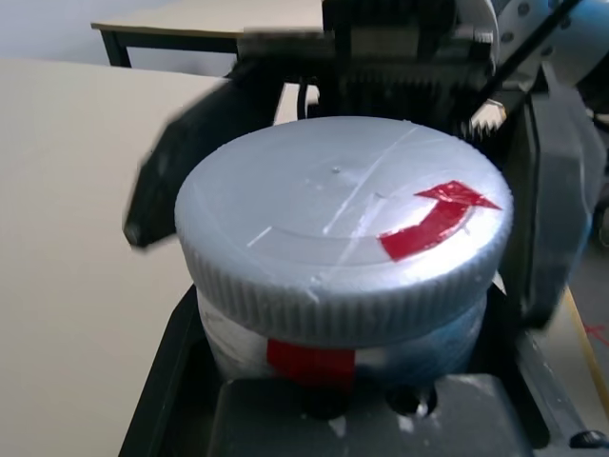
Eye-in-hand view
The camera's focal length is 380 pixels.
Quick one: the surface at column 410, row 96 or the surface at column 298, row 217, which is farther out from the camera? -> the surface at column 410, row 96
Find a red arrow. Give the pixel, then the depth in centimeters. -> column 430, row 228, 6 centimeters
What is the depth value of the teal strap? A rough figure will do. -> teal strap not visible
